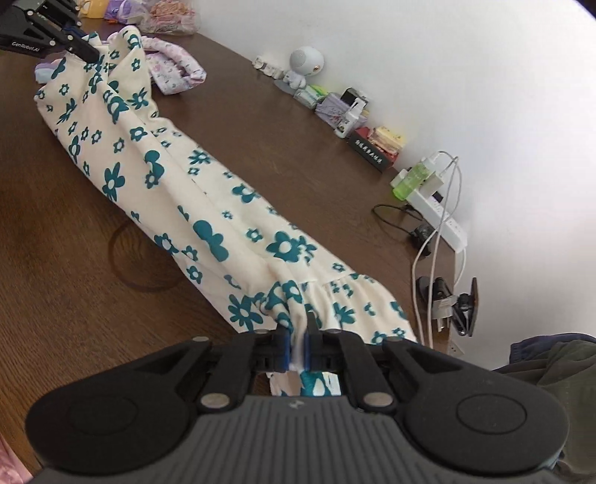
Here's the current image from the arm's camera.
Looking through the camera, the point at x=124, y=119 is about 15.2cm away.
Looking through the camera, the point at x=218, y=52 is about 59.9cm away.
In this image, the depth of the dark brown wooden table located at x=67, y=290 is roughly 15.9cm.
Between the white power strip located at x=443, y=216 and the point at x=98, y=369, the one more in the foreground is the point at x=98, y=369.
